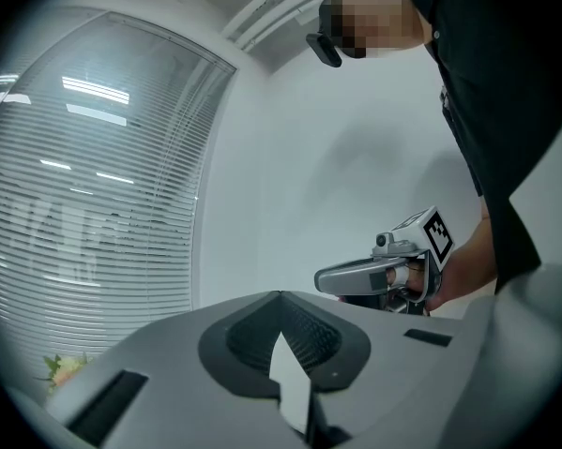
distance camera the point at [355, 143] About 0.444 metres.
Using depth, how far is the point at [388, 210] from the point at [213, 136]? About 0.813 metres.
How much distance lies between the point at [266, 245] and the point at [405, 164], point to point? About 0.650 metres.
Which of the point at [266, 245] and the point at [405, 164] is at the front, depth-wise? The point at [405, 164].
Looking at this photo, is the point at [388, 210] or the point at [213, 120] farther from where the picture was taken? The point at [213, 120].
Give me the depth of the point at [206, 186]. About 0.569 metres.
